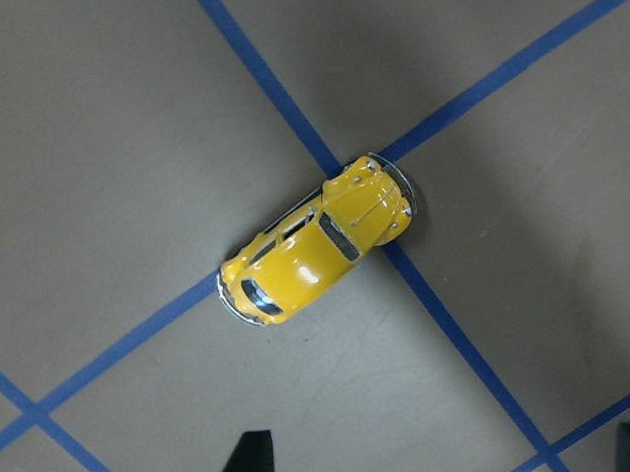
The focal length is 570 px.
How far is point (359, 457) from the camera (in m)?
0.361
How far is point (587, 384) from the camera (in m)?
0.366
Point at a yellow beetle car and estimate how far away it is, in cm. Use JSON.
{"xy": [361, 209], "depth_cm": 30.0}
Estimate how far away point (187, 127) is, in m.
0.296
